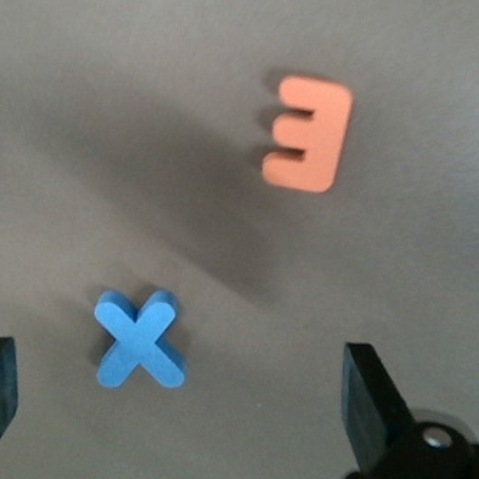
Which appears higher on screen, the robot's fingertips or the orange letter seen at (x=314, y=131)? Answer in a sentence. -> The orange letter seen at (x=314, y=131) is higher in the camera image.
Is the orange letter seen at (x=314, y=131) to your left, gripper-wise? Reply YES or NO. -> NO
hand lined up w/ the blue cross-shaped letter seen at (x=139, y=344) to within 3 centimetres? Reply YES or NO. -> YES
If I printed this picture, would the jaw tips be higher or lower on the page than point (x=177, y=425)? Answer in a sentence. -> The jaw tips are higher in the picture.
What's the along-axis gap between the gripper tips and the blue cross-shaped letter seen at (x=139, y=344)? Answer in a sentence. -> To be level with the blue cross-shaped letter seen at (x=139, y=344), the gripper must still advance 0.6 inches.
